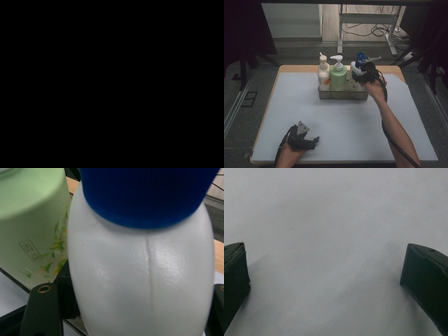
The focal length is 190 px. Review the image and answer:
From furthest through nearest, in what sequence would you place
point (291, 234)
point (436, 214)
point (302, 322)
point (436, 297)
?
point (436, 214) > point (291, 234) > point (302, 322) > point (436, 297)

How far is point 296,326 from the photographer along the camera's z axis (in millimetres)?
90

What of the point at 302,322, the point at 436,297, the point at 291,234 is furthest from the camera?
the point at 291,234

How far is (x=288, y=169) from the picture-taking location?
0.136 m

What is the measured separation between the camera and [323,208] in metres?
0.124

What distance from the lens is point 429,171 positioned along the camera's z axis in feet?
0.497

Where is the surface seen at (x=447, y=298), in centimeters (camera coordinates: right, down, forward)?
(3.5, 1.5, 6.6)

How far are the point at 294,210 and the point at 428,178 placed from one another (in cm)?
10.0

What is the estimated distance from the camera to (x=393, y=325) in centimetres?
9.7

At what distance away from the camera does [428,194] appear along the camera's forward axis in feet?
0.463

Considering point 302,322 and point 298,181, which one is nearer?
point 302,322

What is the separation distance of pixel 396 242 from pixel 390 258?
0.013 metres

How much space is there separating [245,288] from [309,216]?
0.189 ft

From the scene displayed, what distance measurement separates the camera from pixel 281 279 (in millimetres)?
99

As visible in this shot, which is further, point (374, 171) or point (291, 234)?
point (374, 171)

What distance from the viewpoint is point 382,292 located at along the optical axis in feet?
0.343

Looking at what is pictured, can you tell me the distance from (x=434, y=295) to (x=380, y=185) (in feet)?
0.301

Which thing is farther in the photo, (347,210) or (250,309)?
(347,210)

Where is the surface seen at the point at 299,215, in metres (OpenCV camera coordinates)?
(-0.023, -0.023, 0.119)

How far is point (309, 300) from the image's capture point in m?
0.097

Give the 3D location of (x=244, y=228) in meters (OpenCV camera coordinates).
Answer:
(-0.055, -0.014, 0.110)

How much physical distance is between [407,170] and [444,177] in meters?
0.026

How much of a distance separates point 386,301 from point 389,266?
0.021m
